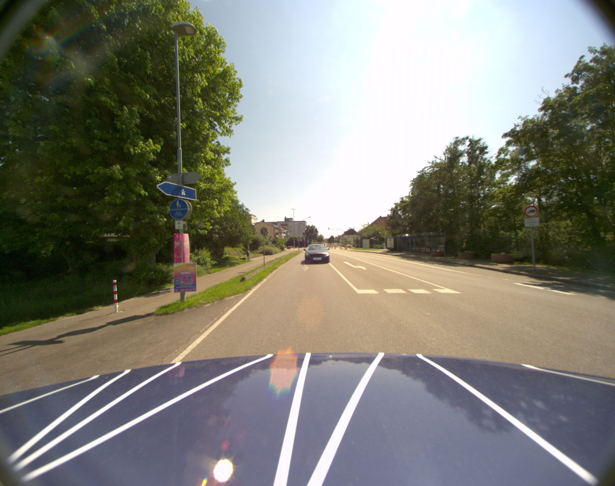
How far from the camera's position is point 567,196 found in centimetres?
1082

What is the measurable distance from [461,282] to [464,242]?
13790 mm

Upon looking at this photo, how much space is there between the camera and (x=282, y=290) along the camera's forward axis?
777cm

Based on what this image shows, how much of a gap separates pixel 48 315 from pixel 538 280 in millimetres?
18610

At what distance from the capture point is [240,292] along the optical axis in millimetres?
7280

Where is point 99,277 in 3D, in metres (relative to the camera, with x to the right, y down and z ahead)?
(-10.76, 1.64, 11.12)

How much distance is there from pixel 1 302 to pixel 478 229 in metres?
30.3

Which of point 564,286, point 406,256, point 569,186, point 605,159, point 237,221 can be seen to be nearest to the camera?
point 564,286

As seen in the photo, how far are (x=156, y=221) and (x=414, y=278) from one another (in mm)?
11093

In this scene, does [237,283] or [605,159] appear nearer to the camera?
[237,283]

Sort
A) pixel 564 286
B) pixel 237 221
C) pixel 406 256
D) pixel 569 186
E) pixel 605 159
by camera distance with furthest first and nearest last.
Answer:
1. pixel 406 256
2. pixel 237 221
3. pixel 569 186
4. pixel 605 159
5. pixel 564 286

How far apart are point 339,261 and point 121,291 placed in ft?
45.5

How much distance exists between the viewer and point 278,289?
7940 millimetres

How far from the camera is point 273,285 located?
8.67 m

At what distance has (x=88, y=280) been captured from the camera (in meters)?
9.39

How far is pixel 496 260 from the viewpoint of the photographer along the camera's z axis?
48.8ft

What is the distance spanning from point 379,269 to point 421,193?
640 inches

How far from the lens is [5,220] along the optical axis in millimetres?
8863

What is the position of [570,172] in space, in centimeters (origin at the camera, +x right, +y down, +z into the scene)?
(1255, -346, 1034)

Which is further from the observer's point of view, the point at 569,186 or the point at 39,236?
the point at 569,186

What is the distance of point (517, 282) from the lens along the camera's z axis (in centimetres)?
906

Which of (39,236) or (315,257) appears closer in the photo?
(39,236)

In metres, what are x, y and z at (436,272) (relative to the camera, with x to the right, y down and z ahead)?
(7.27, 1.52, 12.27)
